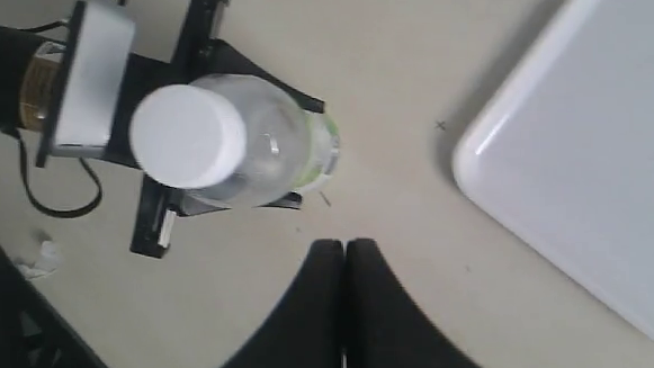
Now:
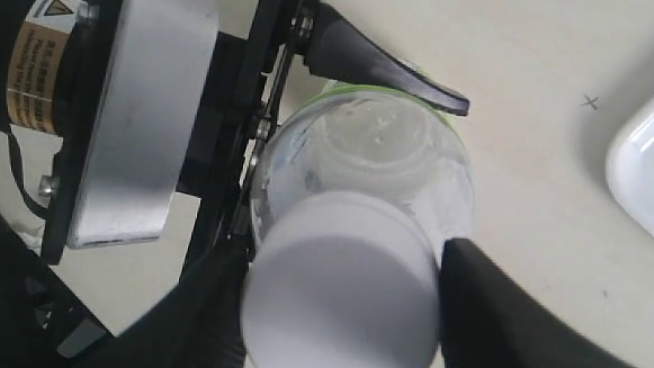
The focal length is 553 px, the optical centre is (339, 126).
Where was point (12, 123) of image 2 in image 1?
[22, 127]
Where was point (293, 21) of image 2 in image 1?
[200, 52]
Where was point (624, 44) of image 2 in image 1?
[458, 82]
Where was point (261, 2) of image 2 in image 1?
[180, 42]
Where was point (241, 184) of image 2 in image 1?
hidden
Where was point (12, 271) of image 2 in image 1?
[7, 305]
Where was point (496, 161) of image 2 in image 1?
[379, 173]
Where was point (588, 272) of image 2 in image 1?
[451, 251]
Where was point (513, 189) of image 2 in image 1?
[393, 193]
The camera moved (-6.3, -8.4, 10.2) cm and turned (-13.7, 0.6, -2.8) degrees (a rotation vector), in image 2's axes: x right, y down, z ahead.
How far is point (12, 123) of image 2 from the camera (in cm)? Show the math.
In image 1: (22, 127)
Lens distortion: small
Without the rotation = (22, 127) rotated by (13.7, -0.6, 2.8) degrees = (7, -25)
Shift in y = -25 - 123 = -148 px
Pixels from centre = -25 - 126 = -151 px
Depth = (focal length × move down - pixels from centre × move ahead) / shift = (553 × (-8.4) - (-151) × 10.2) / (-148) = (-4645.2 - (-1540.2)) / (-148) = -3105 / (-148) = 21.0 cm
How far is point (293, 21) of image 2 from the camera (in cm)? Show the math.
In image 1: (200, 52)
Lens distortion: small
Without the rotation = (200, 52) rotated by (13.7, -0.6, 2.8) degrees = (192, -98)
Shift in y = -98 - 21 = -119 px
Pixels from centre = -98 - 126 = -224 px
Depth = (focal length × move down - pixels from centre × move ahead) / shift = (553 × (-8.4) - (-224) × 10.2) / (-119) = (-4645.2 - (-2284.8)) / (-119) = -2360.4 / (-119) = 19.8 cm
